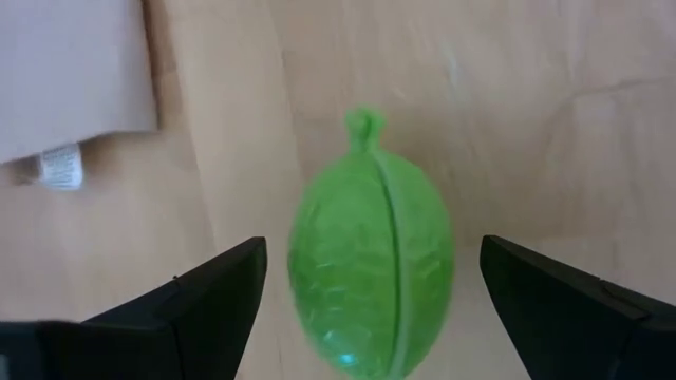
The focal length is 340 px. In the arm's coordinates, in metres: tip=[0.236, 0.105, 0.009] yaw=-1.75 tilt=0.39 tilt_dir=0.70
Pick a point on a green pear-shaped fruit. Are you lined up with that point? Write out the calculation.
Green pear-shaped fruit: at (372, 242)
Spot straight below the gripper: (372, 249)
Gap right in the image ≈ 0.005 m
Gap up in the image ≈ 0.010 m
Image right, in the arm's axes = (cos(yaw), sin(yaw)) = (cos(-1.75), sin(-1.75)) = (-0.178, -0.984)
Image up, in the arm's axes = (-sin(yaw), cos(yaw)) = (0.984, -0.178)
Move = gap right × image right + gap up × image up = 0.005 × (-0.178, -0.984) + 0.010 × (0.984, -0.178) = (0.009, -0.007) m
New position = tip + move = (0.236, 0.105) + (0.009, -0.007) = (0.245, 0.098) m
Length of the move = √(0.009² + (-0.007)²) = 0.011 m
Lined up (within 0.02 m)? 0.011 < 0.02, so yes
